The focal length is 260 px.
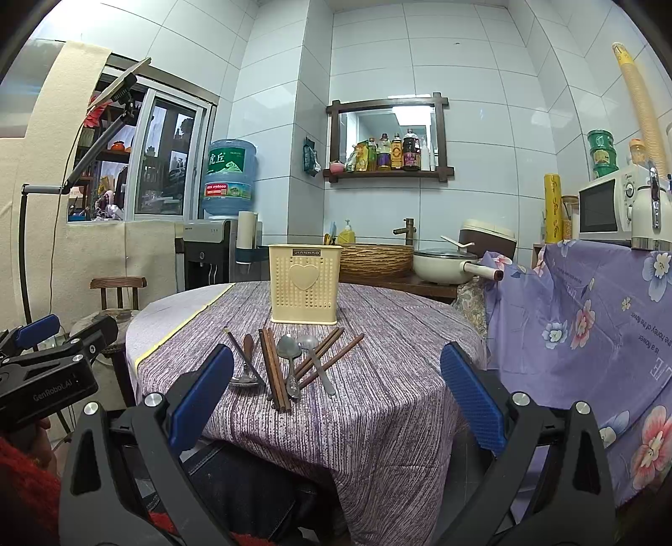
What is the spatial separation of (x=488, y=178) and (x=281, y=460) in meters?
1.533

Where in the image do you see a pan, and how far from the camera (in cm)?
(444, 264), 92.6 cm

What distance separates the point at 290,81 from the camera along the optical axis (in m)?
1.157

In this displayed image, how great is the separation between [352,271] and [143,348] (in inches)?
36.08

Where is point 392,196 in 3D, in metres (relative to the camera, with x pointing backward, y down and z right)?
(-1.430, -0.432, 0.325)

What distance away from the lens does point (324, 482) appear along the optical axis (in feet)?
0.730

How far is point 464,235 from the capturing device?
3.689 ft

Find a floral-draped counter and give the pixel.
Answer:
[588,311]

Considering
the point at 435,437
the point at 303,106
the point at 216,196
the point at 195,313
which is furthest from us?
the point at 303,106

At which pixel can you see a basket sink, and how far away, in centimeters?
(375, 256), 107.3 centimeters

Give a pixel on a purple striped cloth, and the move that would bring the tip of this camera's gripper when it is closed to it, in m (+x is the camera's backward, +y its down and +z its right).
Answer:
(378, 403), offset (-0.120, 0.105, 0.043)

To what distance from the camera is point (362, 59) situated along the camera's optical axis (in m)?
1.364

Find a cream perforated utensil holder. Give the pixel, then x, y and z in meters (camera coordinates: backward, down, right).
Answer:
(304, 286), at (-0.495, 0.029, -0.062)

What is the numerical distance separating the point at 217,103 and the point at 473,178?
1.582 metres

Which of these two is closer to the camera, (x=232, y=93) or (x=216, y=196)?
(x=216, y=196)

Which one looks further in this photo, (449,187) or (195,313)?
(449,187)

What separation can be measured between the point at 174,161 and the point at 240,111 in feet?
1.716

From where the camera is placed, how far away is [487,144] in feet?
3.869

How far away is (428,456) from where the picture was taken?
9.72 inches

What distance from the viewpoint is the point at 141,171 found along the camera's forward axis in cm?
92.6

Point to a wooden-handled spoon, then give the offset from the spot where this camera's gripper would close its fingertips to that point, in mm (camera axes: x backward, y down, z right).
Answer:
(246, 365), offset (-180, 88, -120)

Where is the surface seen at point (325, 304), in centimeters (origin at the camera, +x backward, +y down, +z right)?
(-50.4, 6.6, -2.2)

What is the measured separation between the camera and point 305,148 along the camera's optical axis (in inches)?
50.79
